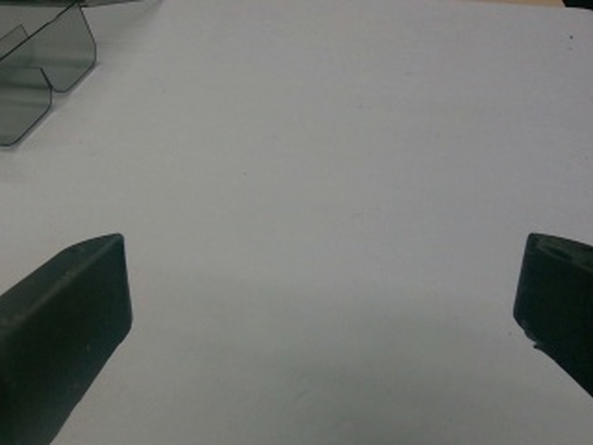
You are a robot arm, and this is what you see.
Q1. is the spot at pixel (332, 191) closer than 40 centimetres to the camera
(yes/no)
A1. yes

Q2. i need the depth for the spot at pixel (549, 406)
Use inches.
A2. It's roughly 5.5 inches from the lens.

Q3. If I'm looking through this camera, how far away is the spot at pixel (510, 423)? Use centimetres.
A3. The camera is 13.6 centimetres from the spot at pixel (510, 423).

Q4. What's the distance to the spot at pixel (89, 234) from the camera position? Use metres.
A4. 0.199 metres, roughly.

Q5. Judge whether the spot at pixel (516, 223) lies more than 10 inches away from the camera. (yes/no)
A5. no

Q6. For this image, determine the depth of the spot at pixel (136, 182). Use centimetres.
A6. Approximately 22.2 centimetres.

